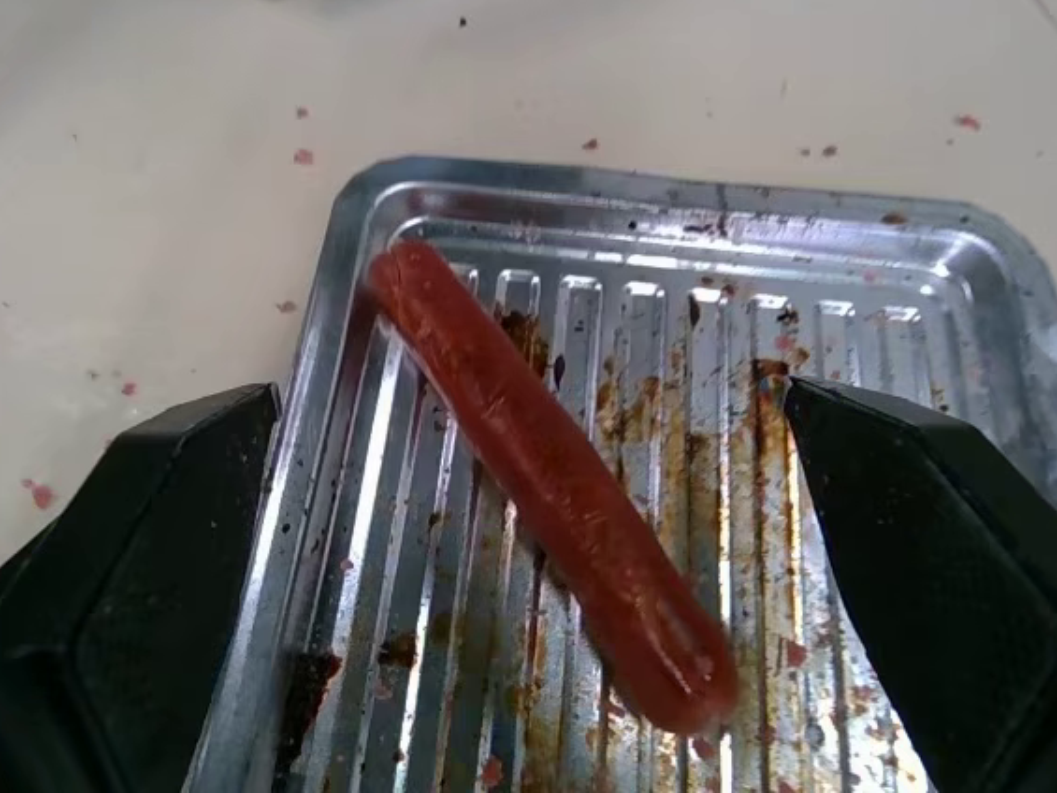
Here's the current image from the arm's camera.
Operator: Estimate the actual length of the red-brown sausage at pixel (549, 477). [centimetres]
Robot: 10.0 cm.
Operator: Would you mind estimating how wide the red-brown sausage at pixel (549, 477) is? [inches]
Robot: 0.7 in.
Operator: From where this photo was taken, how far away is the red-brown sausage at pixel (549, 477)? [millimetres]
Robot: 123 mm.
